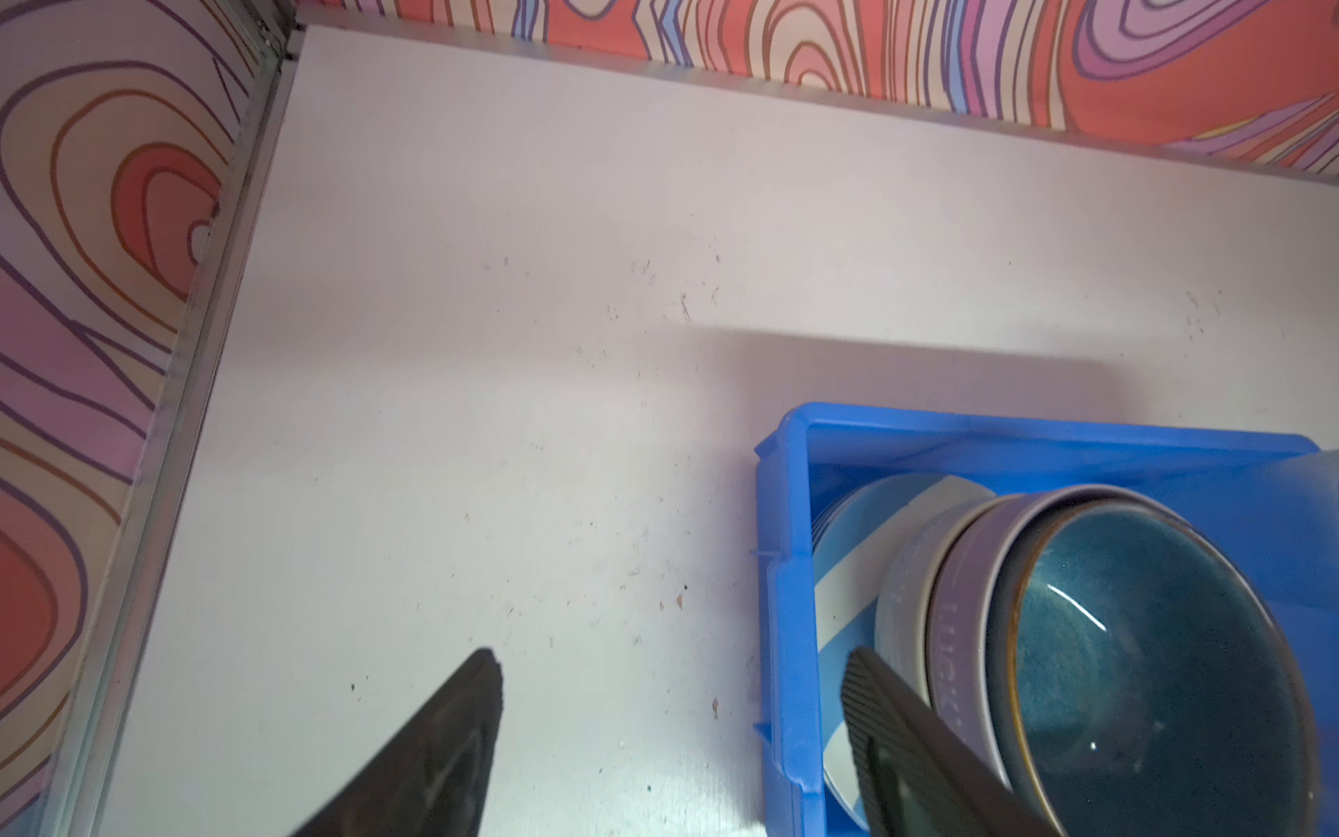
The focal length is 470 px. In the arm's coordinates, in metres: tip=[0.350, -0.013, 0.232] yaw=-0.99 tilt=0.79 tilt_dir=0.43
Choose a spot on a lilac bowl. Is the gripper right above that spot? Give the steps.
Lilac bowl: pixel (963, 616)
Where the gripper would land: (614, 607)
Offset right in the picture ~ 0.133 m
Offset up in the picture ~ 0.004 m
Picture right, in the arm's axes = (cos(yaw), sin(yaw)) = (cos(-0.99), sin(-0.99)) = (0.549, -0.836)
Picture up, in the arm's axes = (-sin(yaw), cos(yaw)) = (0.836, 0.549)
Move = offset right * picture right + offset up * picture up = 0.133 * (0.549, -0.836) + 0.004 * (0.836, 0.549) = (0.076, -0.109) m
Target = tip + move = (0.350, -0.013) + (0.076, -0.109) = (0.426, -0.122) m
Length of the move = sqrt(0.076**2 + (-0.109)**2) = 0.133 m
Lined up (within 0.02 m)? 0.133 >= 0.02, so no
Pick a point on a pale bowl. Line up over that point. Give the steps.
Pale bowl: pixel (902, 579)
Where the gripper would land: (614, 607)
Offset right in the picture ~ 0.136 m
Offset up in the picture ~ 0.016 m
Picture right, in the arm's axes = (cos(yaw), sin(yaw)) = (cos(-0.99), sin(-0.99)) = (0.549, -0.836)
Picture up, in the arm's axes = (-sin(yaw), cos(yaw)) = (0.836, 0.549)
Move = offset right * picture right + offset up * picture up = 0.136 * (0.549, -0.836) + 0.016 * (0.836, 0.549) = (0.088, -0.105) m
Target = tip + move = (0.350, -0.013) + (0.088, -0.105) = (0.438, -0.118) m
Length of the move = sqrt(0.088**2 + (-0.105)**2) = 0.137 m
Lined up before the move (within 0.02 m)? 0.137 >= 0.02, so no
